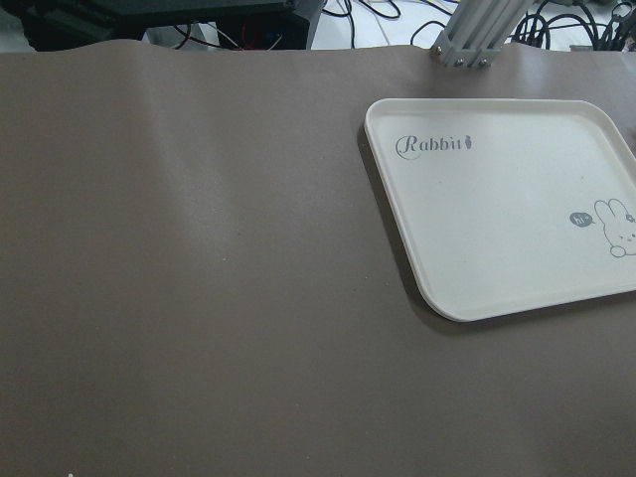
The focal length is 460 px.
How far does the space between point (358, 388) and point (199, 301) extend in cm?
12.4

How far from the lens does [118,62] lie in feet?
1.291

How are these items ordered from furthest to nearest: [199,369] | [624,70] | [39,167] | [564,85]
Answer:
[624,70] > [564,85] > [39,167] > [199,369]

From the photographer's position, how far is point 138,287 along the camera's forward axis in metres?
0.311

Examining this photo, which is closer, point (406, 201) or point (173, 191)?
point (173, 191)

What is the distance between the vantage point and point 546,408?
34.7 centimetres

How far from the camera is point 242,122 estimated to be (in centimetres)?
39.8

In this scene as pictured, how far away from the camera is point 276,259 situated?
0.347 metres

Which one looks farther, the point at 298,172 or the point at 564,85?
the point at 564,85

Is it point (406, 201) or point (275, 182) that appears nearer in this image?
point (275, 182)

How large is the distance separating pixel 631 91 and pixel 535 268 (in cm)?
34.2

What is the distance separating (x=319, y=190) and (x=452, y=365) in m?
0.172

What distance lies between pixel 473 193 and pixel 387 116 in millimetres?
110

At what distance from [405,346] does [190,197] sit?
19.7 cm

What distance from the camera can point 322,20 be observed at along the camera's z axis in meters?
0.666

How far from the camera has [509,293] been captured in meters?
0.385

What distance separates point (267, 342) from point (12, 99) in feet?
0.884

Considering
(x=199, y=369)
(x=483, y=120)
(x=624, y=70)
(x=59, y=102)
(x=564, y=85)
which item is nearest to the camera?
(x=199, y=369)

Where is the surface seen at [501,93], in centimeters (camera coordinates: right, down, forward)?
(20.1, -16.2, 50.9)

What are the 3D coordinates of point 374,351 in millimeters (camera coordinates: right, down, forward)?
(40, 79, 333)

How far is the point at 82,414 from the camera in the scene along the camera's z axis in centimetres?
26.9

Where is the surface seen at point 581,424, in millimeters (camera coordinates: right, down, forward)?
(199, 139, 348)

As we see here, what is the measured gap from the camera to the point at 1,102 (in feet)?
1.145
